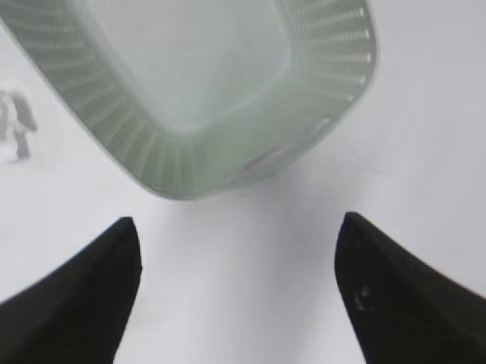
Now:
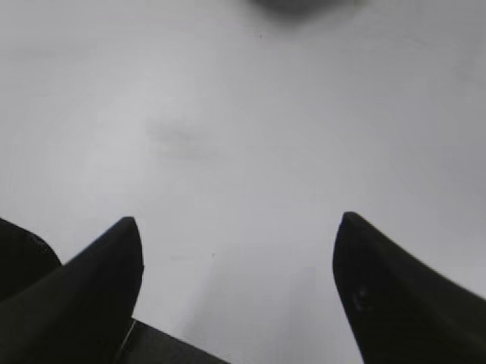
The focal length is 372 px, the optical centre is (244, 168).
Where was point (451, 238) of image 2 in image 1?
hidden
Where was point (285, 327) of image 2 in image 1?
out of view
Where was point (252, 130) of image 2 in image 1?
[179, 285]
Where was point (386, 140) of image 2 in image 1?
[311, 268]
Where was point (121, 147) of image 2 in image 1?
hidden
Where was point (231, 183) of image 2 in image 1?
[166, 334]
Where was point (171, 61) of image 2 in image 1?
[83, 238]
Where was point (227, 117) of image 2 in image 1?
[152, 279]
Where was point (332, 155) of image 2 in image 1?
[260, 290]
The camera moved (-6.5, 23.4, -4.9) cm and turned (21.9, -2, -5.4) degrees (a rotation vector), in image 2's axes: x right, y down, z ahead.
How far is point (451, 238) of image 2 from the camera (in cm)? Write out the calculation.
Same point in image 1: hidden, so can't triangulate
Depth by eye ≈ 31.7 cm
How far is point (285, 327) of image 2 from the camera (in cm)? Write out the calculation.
Same point in image 1: out of view, so can't triangulate
Depth by eye ≈ 29.2 cm
